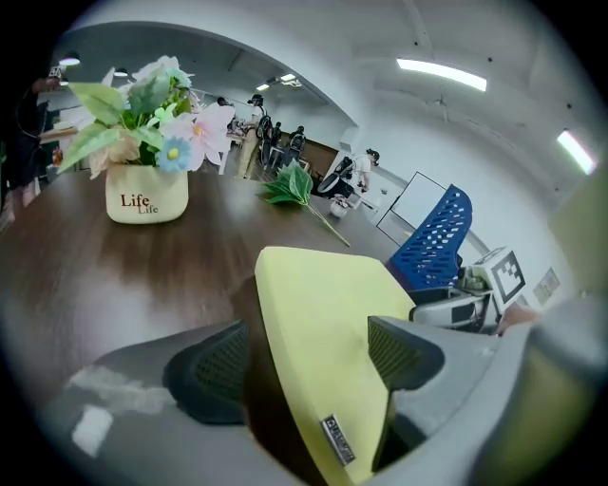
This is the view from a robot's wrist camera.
Who's closer to the camera, the spot at (218, 252) or the spot at (249, 159)?
spot at (218, 252)
Who's closer to the camera, the spot at (308, 281) or the spot at (314, 150)?
spot at (308, 281)
Who's closer to the camera, the spot at (251, 161) or the spot at (200, 178)?
spot at (200, 178)
